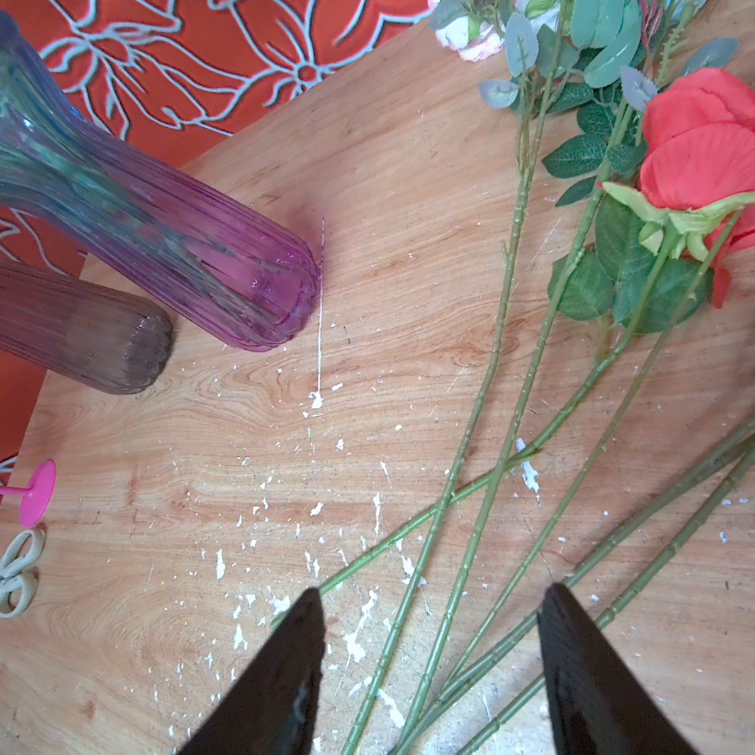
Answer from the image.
After turning the image 90 degrees counterclockwise, is the red rose @ column 707, row 124 below or above the purple vase @ column 11, row 148?
above

Would moving the red rose @ column 707, row 124 leftward in the camera view bring it horizontally closer to the purple vase @ column 11, row 148?
yes

